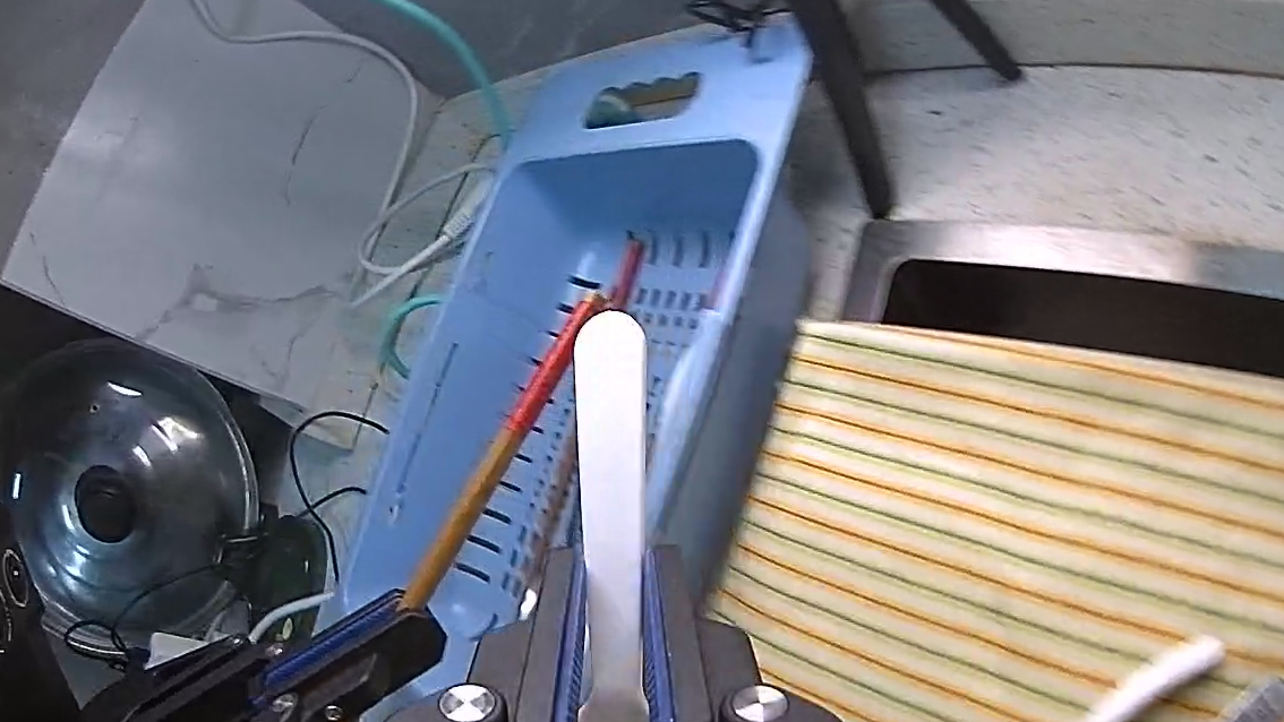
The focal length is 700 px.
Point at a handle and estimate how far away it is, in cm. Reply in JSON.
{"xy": [611, 343], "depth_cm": 12.8}
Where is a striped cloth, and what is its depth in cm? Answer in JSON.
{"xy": [977, 527], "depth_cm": 19.9}
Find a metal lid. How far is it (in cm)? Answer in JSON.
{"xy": [121, 471], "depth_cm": 52.9}
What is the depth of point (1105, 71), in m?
0.24
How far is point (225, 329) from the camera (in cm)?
47.1
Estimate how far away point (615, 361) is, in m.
0.13
